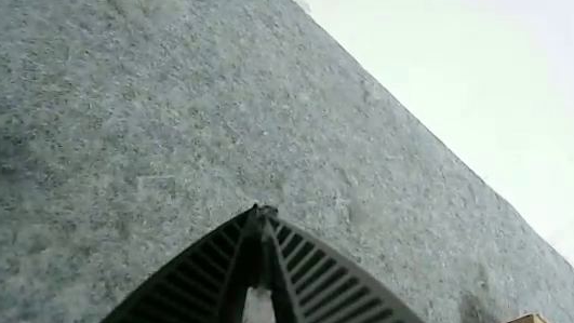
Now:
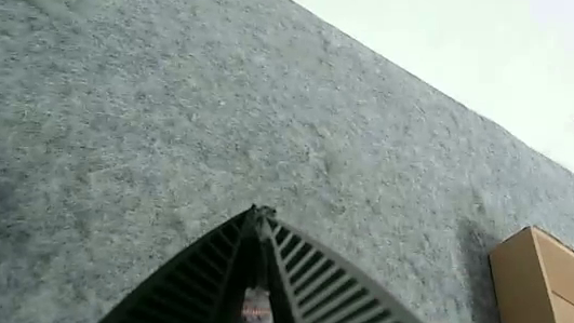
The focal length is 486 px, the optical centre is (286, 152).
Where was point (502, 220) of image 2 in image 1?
[502, 302]
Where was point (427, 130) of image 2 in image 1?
[446, 197]
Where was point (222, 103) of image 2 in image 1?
[265, 133]
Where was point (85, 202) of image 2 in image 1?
[129, 204]
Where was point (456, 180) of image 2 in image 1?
[465, 253]
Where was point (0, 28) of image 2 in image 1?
[81, 21]
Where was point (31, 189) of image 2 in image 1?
[83, 182]
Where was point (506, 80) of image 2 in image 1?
[528, 165]
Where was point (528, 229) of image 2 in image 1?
[530, 317]
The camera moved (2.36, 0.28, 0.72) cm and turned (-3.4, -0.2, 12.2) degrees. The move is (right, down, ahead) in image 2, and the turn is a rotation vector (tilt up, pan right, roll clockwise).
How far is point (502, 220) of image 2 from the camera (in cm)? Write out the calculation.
In image 1: (502, 302)
Lens distortion: small
Without the rotation = (502, 302) rotated by (3.4, 0.2, -12.2) degrees = (525, 223)
Disparity in x = 525 - 502 = 23 px
Pixels from centre = 525 - 286 = 239 px
Depth = (focal length * move right - pixels from centre * move ahead) / disparity = (486 * 2.36 - 239 * 0.72) / 23 = (1146.96 - 172.08) / 23 = 974.88 / 23 = 42.4 cm
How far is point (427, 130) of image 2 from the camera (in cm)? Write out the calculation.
In image 1: (446, 197)
Lens distortion: small
Without the rotation = (446, 197) rotated by (3.4, 0.2, -12.2) degrees = (450, 133)
Disparity in x = 450 - 427 = 23 px
Pixels from centre = 450 - 286 = 164 px
Depth = (focal length * move right - pixels from centre * move ahead) / disparity = (486 * 2.36 - 164 * 0.72) / 23 = (1146.96 - 118.08) / 23 = 1028.88 / 23 = 44.7 cm
